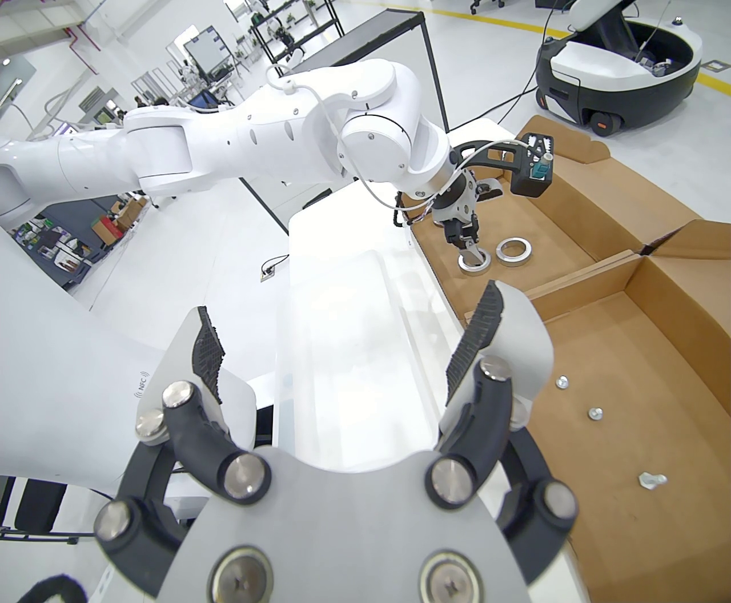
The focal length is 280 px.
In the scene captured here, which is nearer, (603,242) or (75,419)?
(75,419)

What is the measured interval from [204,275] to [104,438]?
2266 mm

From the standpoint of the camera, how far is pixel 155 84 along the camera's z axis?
4.509 meters

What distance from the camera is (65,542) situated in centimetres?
136.9

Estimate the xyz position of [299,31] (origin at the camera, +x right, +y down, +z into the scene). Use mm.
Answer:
(-749, -3830, 3844)

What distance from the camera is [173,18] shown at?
13.440 ft

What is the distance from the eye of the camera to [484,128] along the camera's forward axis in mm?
654

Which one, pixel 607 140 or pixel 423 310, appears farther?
pixel 607 140

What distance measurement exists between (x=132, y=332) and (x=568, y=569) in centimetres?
302.0

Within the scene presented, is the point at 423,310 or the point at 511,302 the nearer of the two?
the point at 511,302

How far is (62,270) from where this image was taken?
3.434 meters

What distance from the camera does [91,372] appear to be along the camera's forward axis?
33.1 cm

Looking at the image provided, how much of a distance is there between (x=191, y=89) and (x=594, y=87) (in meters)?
5.234

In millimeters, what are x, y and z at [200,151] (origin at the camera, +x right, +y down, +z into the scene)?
(-169, -157, 302)

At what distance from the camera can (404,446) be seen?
348mm

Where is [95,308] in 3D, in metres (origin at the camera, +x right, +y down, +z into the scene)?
(-2.924, 0.200, 3.060)

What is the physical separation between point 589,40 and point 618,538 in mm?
2178

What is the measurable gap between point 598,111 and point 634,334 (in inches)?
63.64

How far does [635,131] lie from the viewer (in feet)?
4.037

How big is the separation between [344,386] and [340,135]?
1.146 feet

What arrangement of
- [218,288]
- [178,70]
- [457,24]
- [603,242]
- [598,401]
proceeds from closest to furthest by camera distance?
[598,401] → [603,242] → [218,288] → [457,24] → [178,70]

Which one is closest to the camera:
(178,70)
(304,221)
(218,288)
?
(304,221)

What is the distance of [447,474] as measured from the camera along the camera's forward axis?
55mm
